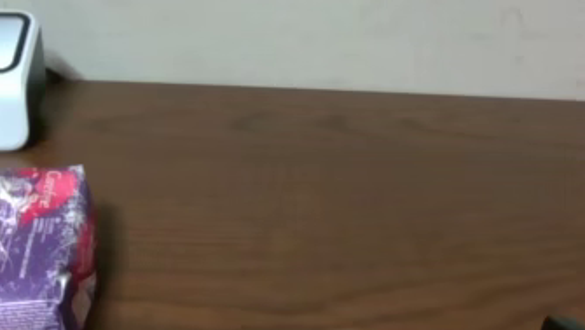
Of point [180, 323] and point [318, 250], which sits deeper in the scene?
Of point [180, 323] and point [318, 250], the more remote from the camera is point [318, 250].

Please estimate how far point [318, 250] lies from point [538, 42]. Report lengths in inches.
distance from point [318, 250] to point [538, 42] is roughly 15.0 inches

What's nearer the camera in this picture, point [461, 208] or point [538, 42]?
In the comparison between point [461, 208] and point [538, 42], the closer to the camera is point [461, 208].

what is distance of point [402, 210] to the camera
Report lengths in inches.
In camera coordinates, point [402, 210] has a depth of 17.1 inches.

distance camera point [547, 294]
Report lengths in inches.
From where the picture was taken, point [547, 294] is about 14.5 inches away.

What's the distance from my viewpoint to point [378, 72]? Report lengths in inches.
In this image, the depth of point [378, 72] is roughly 24.4 inches.

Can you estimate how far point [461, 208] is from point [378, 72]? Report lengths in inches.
Taking depth into account, point [378, 72] and point [461, 208] are 8.8 inches apart.

